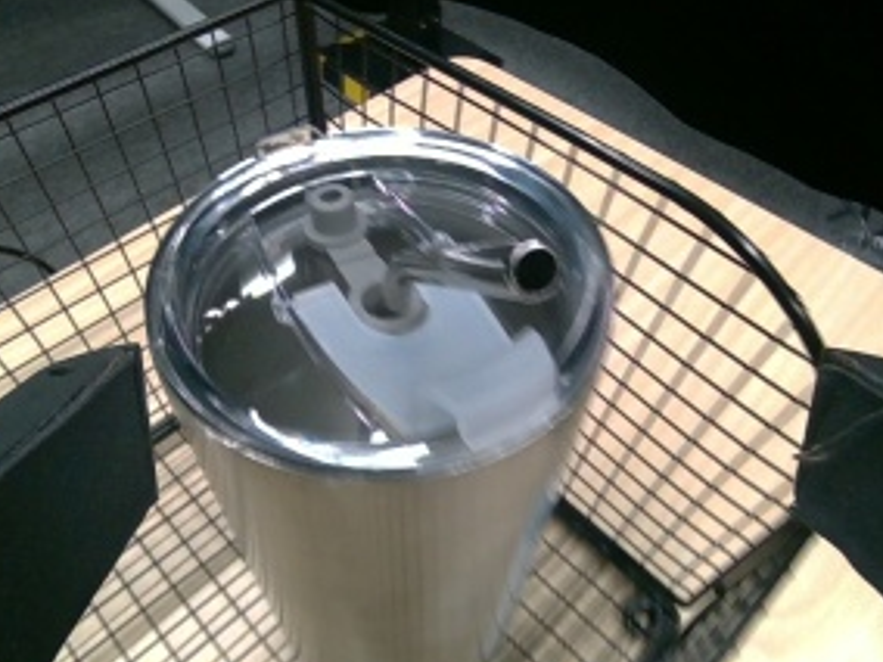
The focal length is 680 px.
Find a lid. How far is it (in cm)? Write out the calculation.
Position in the image: (377, 281)
Endpoints: (147, 301), (607, 301)
Apparent size = 607 - 147 = 460 px
Physical size ≈ 8.4 cm
Depth = focal length * physical size / apparent size = 680 * 8.4 / 460 = 12.4 cm
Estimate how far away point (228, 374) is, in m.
0.115
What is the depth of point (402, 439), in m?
0.103
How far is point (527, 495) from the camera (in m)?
0.123
